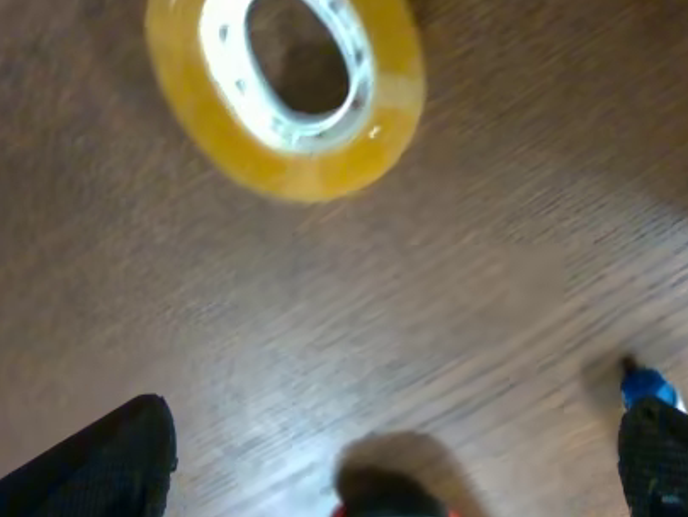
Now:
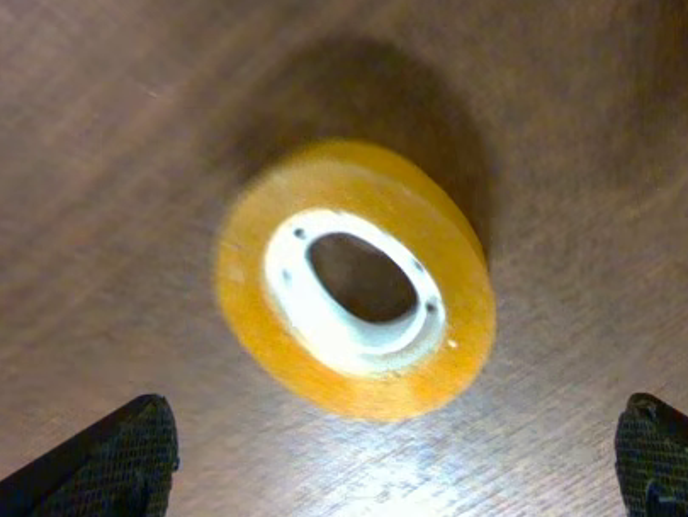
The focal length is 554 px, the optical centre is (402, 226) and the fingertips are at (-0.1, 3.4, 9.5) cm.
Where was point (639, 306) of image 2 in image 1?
[601, 65]
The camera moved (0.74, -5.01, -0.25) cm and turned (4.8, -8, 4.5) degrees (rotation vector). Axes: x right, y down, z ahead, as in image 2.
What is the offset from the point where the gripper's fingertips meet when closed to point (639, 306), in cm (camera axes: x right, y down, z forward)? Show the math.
Match in image 1: (601, 65)
Lens distortion: small
Corrected for the turn = (601, 65) rotated by (-4.8, 8, -4.5) degrees = (675, 87)
Shift in y = 87 - 306 = -219 px
Pixels from centre = 87 - 226 = -139 px
Depth = (focal length × move down - pixels from centre × move ahead) / shift = (554 × (-5.01) - (-139) × (-0.25)) / (-219) = (-2775.54 - 34.75) / (-219) = -2810.29 / (-219) = 12.8 cm
Right of the camera = (x - centre x) × depth / focal length = (639 - 402) × 12.8 / 554 = 5.5 cm
Down from the camera = (y - centre y) × depth / focal length = (306 - 226) × 12.8 / 554 = 1.8 cm
Offset = (right, down, depth) - fingertips = (5.5, 1.8, 12.8) - (-0.1, 3.4, 9.5) = (5.6, -1.6, 3.3) cm
Between the fingers? no
